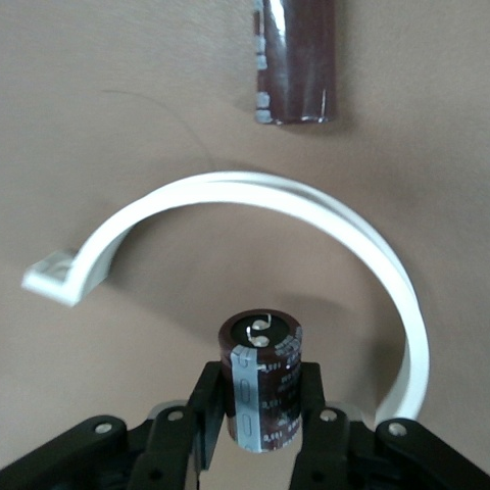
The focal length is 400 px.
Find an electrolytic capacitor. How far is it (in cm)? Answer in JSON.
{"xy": [262, 373], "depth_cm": 13.0}
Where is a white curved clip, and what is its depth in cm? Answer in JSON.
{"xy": [262, 194], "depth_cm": 14.2}
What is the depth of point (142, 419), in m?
0.227
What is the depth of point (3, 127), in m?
0.171
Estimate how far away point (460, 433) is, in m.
0.198
